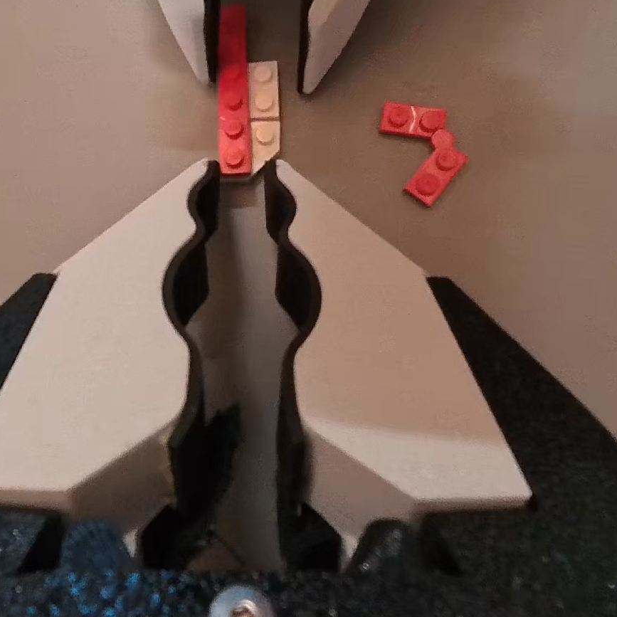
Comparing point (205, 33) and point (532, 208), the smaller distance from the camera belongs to point (205, 33).
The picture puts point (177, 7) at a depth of 124 millimetres.
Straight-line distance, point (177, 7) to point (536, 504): 120 millimetres.
